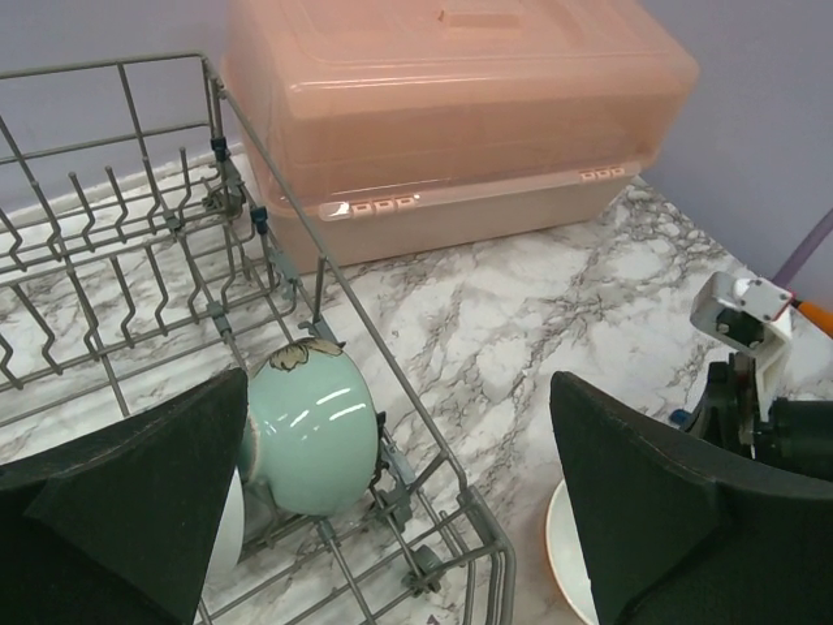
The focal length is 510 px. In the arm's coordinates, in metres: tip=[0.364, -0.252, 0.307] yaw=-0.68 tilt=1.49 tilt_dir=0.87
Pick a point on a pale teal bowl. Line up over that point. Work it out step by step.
Pale teal bowl: pixel (313, 427)
Where the gripper would land: (329, 562)
Error right in the picture ≈ -0.024 m
Error up in the picture ≈ 0.050 m
Picture right, in the arm's axes = (cos(yaw), sin(yaw)) = (cos(-0.68), sin(-0.68)) = (0.778, -0.629)
Picture up, in the arm's axes = (-sin(yaw), cos(yaw)) = (0.629, 0.778)
Move = error right × picture right + error up × picture up = -0.024 × (0.778, -0.629) + 0.050 × (0.629, 0.778) = (0.013, 0.054) m
Goal = tip + move = (0.364, -0.252) + (0.013, 0.054) = (0.377, -0.198) m
Distance to move = √(0.013² + 0.054²) = 0.056 m
Lined up already (within 0.02 m)? 0.056 ≥ 0.02, so no
